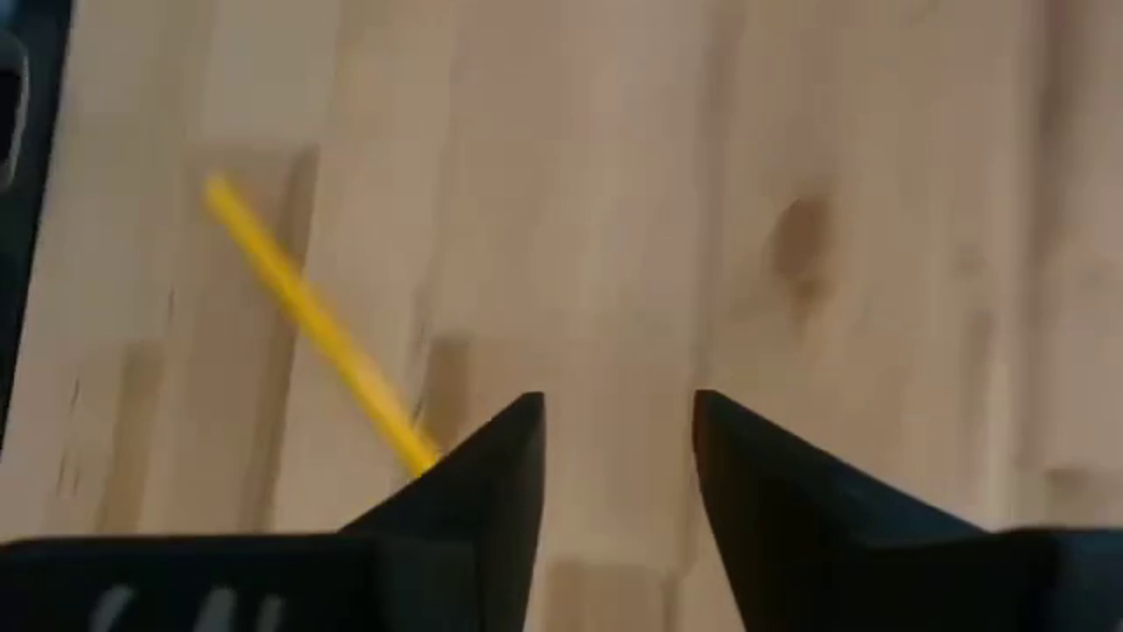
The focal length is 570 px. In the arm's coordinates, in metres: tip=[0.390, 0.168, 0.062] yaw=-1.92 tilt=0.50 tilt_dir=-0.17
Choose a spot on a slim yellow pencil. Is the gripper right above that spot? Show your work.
Slim yellow pencil: pixel (369, 385)
Spot straight below the gripper: (628, 404)
Offset right in the picture ~ -0.082 m
Offset up in the picture ~ 0.005 m
Picture right, in the arm's axes = (cos(yaw), sin(yaw)) = (cos(-1.92), sin(-1.92)) = (-0.342, -0.940)
Picture up, in the arm's axes = (-sin(yaw), cos(yaw)) = (0.940, -0.342)
Move = offset right * picture right + offset up * picture up = -0.082 * (-0.342, -0.940) + 0.005 * (0.940, -0.342) = (0.033, 0.075) m
New position = tip + move = (0.390, 0.168) + (0.033, 0.075) = (0.423, 0.243) m
Length of the move = sqrt(0.033**2 + 0.075**2) = 0.082 m
Lined up (within 0.02 m)? 0.082 >= 0.02, so no
